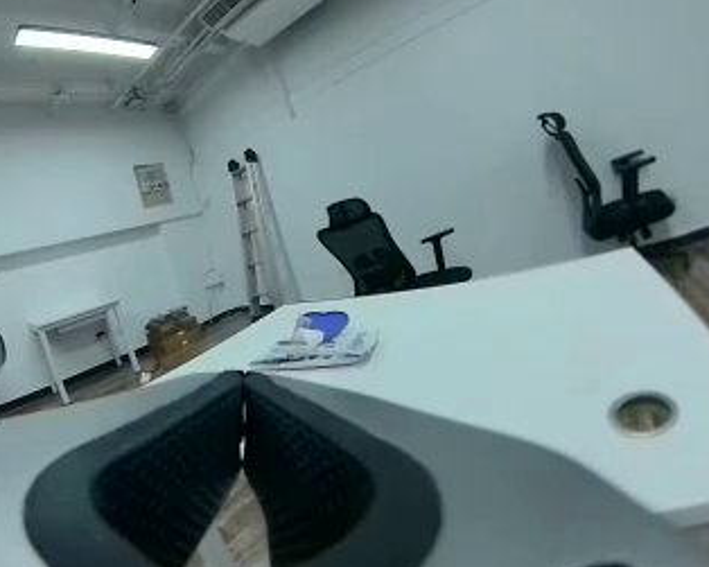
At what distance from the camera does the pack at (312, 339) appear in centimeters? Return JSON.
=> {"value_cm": 58}
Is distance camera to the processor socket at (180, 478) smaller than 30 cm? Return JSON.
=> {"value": null}
